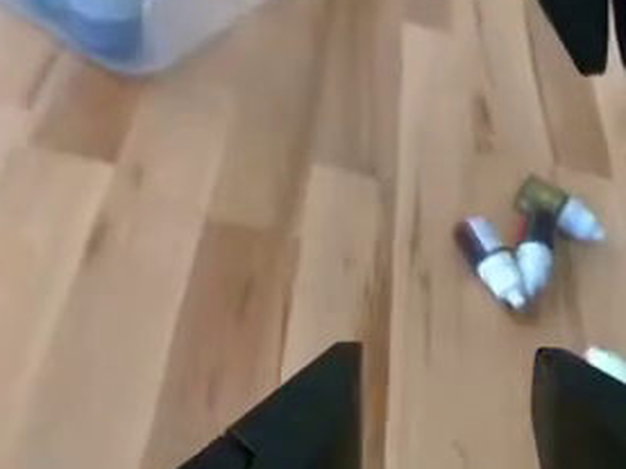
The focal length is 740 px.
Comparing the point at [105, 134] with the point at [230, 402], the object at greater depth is the point at [105, 134].
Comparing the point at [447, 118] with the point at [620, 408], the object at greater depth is the point at [447, 118].
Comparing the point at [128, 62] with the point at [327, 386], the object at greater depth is the point at [128, 62].
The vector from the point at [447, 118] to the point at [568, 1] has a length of 139 mm.
